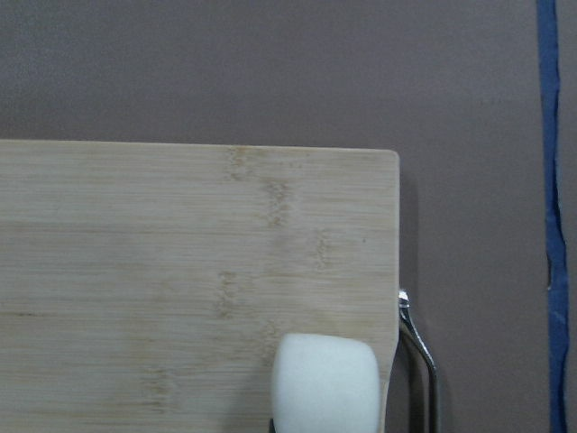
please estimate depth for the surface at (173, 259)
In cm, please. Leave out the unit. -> 17.4
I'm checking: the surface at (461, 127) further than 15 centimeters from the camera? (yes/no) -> Yes
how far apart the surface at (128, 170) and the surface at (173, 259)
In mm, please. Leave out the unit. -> 43
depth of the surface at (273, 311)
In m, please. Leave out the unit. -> 0.172
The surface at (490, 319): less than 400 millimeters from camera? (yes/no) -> Yes
